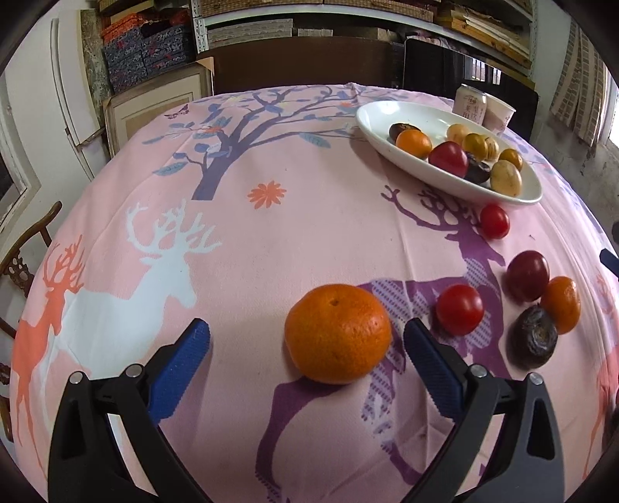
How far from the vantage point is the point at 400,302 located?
13.3cm

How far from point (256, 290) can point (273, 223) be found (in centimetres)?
5.6

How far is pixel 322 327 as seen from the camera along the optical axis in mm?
87

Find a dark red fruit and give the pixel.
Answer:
(527, 275)

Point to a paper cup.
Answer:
(498,114)

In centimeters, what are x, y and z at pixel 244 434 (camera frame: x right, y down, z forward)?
(-3.0, 8.7, 8.9)

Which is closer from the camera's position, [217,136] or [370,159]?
[370,159]

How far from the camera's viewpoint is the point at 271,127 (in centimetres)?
28.1

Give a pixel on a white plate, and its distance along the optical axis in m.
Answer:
(441, 176), 0.162 m

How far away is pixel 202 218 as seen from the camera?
0.18 m

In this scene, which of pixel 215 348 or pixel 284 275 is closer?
pixel 215 348

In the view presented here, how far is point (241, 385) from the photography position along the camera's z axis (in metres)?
0.10

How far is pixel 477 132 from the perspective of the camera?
0.27 metres

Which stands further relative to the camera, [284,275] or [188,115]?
[188,115]

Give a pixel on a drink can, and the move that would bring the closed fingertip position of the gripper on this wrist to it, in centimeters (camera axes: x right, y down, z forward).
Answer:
(469, 105), offset (29.2, -30.3, 15.5)

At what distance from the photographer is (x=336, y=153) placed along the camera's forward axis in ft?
0.78

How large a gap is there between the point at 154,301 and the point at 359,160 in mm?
223

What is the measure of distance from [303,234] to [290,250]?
0.02 metres

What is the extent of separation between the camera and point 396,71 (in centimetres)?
81.1

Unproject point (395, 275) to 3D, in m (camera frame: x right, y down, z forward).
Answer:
(0.057, 0.013, 0.145)

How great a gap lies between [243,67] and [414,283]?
1.13 meters

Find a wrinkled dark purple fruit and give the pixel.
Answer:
[533, 343]

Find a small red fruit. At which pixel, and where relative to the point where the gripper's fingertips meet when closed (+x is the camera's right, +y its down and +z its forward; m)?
(494,221), offset (0.157, -0.063, 0.020)
